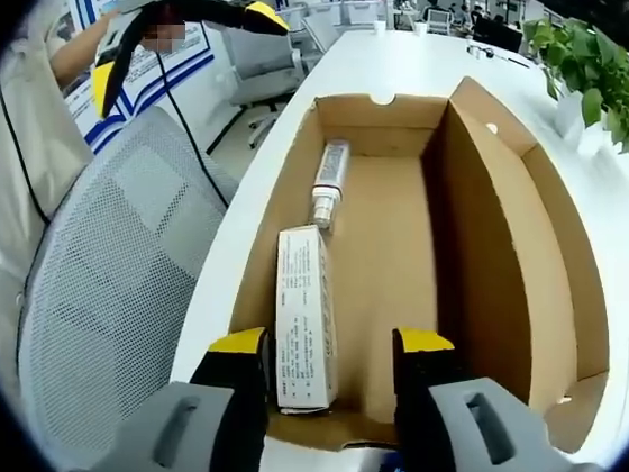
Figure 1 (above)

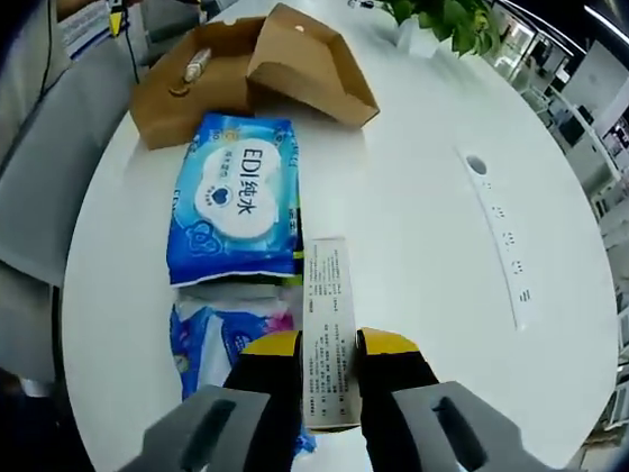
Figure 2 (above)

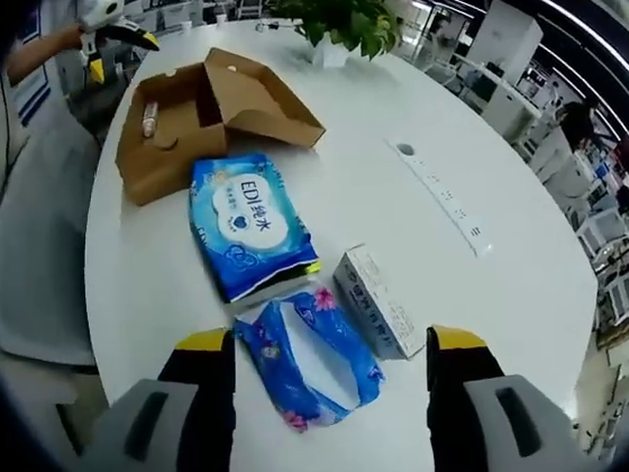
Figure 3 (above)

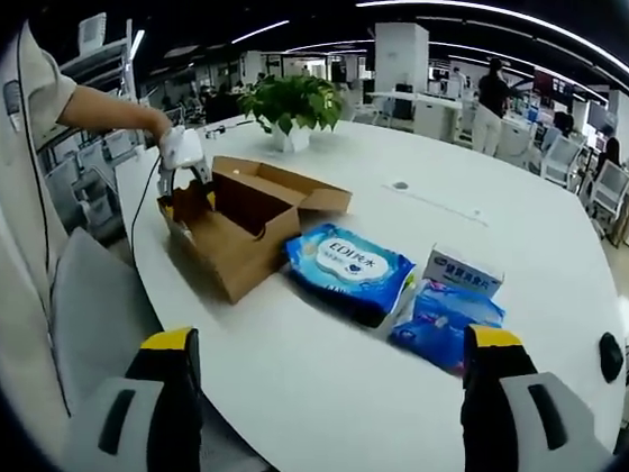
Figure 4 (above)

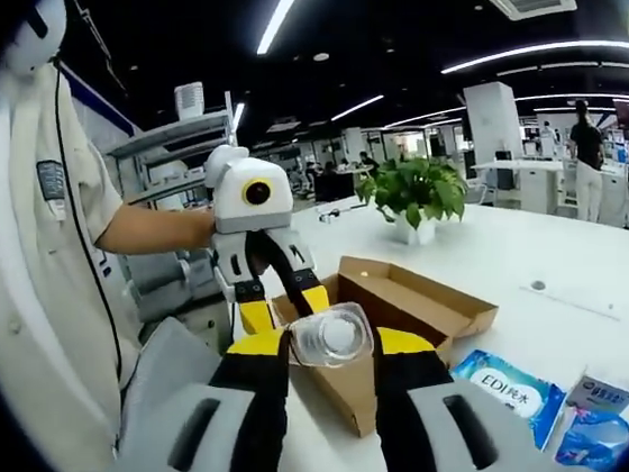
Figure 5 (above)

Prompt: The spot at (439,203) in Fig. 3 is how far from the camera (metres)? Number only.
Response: 0.364

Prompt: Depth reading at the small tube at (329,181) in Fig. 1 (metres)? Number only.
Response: 0.234

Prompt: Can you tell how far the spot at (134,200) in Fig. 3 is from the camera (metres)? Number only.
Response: 0.282

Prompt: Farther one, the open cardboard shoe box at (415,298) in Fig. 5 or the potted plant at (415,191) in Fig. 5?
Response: potted plant

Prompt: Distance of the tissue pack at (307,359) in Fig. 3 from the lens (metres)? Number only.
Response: 0.168

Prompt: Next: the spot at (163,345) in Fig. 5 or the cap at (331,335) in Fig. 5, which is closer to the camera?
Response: cap at (331,335) in Fig. 5

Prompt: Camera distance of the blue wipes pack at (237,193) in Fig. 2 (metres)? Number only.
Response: 0.191

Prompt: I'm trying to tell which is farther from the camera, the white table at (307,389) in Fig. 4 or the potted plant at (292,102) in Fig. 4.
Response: potted plant

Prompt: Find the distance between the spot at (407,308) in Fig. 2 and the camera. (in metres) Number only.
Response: 0.203

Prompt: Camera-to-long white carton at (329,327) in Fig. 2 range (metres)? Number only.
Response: 0.114

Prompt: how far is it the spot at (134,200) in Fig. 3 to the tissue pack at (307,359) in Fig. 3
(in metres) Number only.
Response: 0.328

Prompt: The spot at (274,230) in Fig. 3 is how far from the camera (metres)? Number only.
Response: 0.248

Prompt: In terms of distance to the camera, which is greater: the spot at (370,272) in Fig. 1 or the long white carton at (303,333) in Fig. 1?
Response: spot at (370,272) in Fig. 1

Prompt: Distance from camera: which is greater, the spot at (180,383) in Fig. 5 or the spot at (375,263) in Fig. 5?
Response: spot at (375,263) in Fig. 5

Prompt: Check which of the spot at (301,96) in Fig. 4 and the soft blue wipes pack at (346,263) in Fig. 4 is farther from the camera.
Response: spot at (301,96) in Fig. 4

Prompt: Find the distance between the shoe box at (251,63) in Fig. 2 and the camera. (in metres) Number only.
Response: 0.204

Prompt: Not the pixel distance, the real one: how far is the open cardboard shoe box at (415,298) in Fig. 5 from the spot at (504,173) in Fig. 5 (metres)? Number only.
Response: 4.843

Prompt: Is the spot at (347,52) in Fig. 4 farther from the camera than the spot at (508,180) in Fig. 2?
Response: Yep.

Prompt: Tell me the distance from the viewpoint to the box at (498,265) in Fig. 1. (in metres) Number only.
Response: 0.115

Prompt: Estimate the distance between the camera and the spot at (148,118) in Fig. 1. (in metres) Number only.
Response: 0.200

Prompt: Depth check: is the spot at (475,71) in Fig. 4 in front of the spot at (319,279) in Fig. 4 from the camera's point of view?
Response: Nope.

